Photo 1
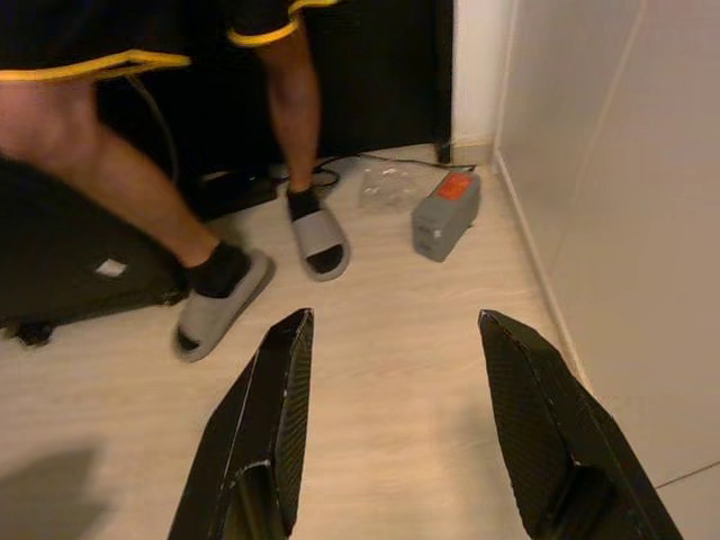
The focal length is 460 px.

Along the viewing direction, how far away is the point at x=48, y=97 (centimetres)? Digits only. 52.6
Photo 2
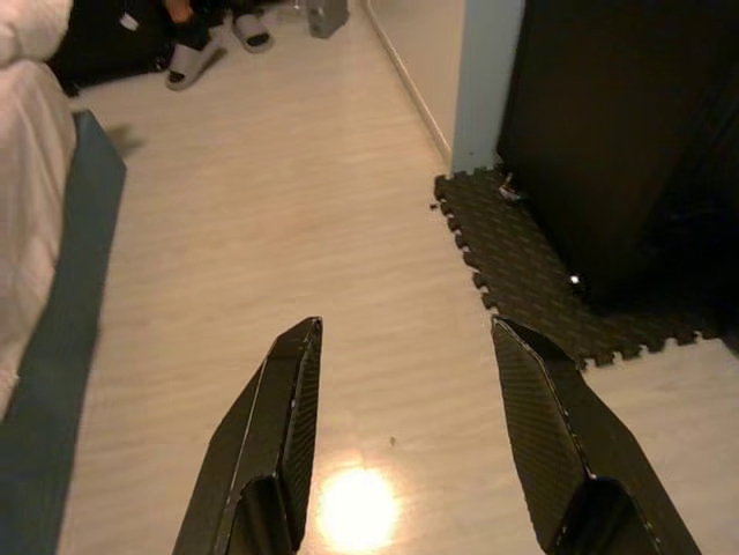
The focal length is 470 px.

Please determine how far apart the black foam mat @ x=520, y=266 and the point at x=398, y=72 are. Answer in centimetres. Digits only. 82.3
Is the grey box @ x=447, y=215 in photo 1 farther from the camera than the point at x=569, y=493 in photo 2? yes
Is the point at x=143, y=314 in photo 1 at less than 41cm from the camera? no
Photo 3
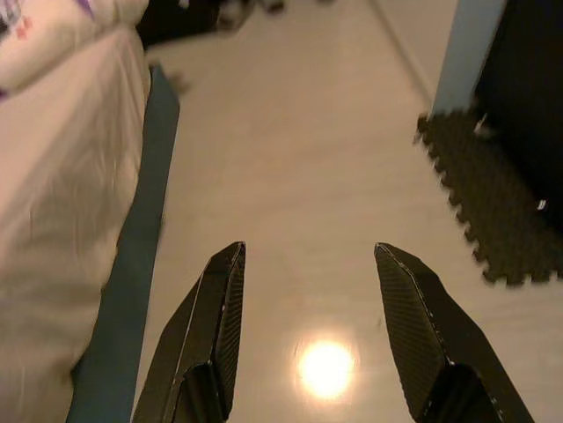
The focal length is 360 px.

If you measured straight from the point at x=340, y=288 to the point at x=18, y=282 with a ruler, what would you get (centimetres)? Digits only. 63.4
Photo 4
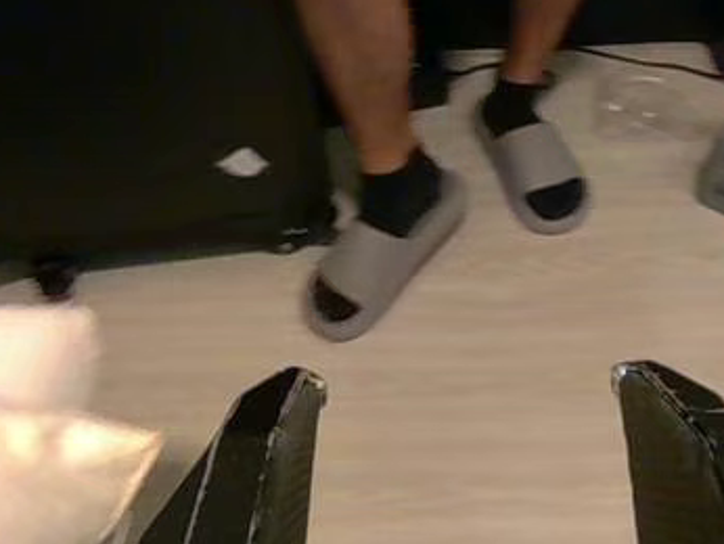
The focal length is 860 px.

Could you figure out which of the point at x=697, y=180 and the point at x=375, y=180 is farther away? point at x=697, y=180
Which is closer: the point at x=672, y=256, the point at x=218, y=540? point at x=218, y=540
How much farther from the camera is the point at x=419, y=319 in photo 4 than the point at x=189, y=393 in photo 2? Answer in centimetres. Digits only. 13.8
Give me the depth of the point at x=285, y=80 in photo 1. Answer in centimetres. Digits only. 80.1
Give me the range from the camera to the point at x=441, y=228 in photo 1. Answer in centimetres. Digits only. 89.4
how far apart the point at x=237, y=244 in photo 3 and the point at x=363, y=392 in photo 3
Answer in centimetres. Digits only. 76.2
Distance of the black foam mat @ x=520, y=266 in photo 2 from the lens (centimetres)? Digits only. 100.6
